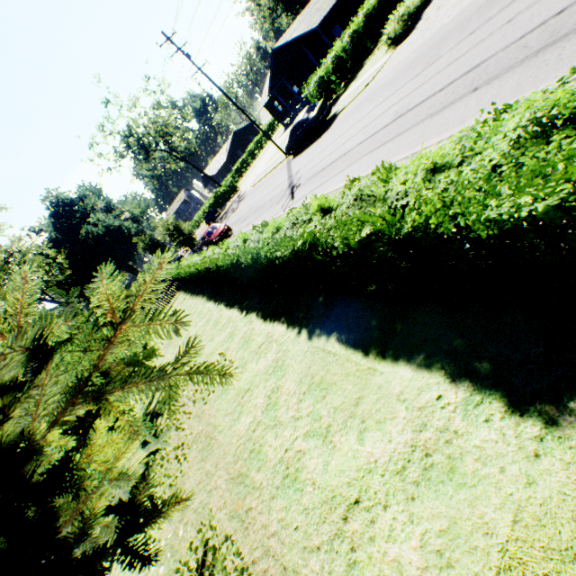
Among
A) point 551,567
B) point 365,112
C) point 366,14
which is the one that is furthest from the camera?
point 366,14

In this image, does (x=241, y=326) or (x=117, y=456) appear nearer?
(x=117, y=456)

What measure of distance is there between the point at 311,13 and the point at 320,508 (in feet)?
129

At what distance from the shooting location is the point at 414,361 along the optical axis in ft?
13.1

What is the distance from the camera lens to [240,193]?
38781 millimetres

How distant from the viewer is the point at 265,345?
25.4 feet

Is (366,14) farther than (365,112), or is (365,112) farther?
(366,14)

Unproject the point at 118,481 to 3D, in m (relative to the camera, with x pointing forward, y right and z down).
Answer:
(2.63, -1.55, 1.77)

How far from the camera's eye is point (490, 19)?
342 inches

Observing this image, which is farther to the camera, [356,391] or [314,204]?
[314,204]

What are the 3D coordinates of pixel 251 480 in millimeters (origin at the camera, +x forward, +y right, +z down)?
(5117, -648, 3414)

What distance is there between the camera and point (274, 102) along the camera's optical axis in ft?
143

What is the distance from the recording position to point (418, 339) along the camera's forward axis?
4141 mm

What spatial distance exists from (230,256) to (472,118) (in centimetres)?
733

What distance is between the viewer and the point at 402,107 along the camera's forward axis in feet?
33.2

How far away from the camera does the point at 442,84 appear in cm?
866

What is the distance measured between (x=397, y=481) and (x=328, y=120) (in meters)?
21.0

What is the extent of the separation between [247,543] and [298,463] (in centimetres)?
137

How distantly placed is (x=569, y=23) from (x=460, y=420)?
7979mm

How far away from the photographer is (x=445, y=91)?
8188 mm

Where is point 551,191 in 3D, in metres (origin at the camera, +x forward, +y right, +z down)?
(2.04, 1.86, -0.68)

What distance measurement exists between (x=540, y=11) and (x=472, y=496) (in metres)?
10.2

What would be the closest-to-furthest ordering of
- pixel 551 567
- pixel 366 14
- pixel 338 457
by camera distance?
pixel 551 567 → pixel 338 457 → pixel 366 14
